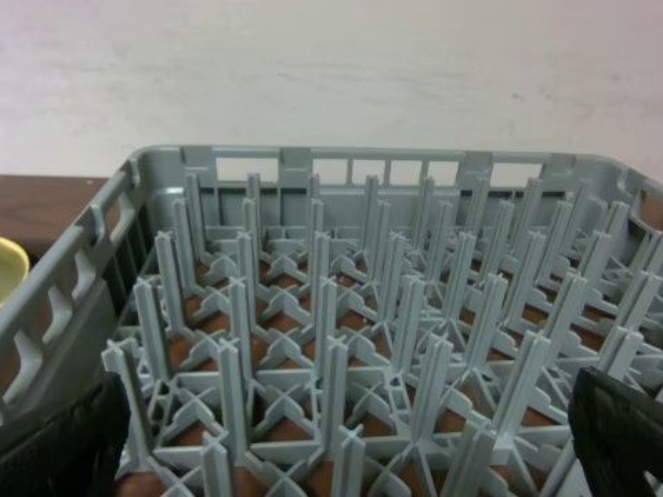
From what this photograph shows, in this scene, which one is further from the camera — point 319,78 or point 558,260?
point 319,78

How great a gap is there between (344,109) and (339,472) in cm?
46.0

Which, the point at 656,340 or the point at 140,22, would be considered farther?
the point at 140,22

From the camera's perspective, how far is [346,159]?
1.488 ft

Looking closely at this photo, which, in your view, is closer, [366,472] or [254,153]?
[366,472]

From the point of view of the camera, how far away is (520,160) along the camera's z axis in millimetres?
471

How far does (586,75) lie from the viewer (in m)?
0.552

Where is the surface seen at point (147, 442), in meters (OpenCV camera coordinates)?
(-0.102, 0.107, 0.249)

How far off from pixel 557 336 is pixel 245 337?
8.57 inches

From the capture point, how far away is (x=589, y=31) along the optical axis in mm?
527

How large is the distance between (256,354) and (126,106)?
1.305 ft

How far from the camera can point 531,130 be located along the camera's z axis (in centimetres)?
58.5

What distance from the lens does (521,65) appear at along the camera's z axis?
0.544m

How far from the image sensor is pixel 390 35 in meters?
0.523

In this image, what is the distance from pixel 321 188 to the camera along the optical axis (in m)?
0.464

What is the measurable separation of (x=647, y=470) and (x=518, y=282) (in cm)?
31.3

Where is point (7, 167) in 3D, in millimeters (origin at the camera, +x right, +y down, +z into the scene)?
(-427, -107, 593)

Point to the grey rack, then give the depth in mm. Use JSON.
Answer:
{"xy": [358, 345], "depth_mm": 327}
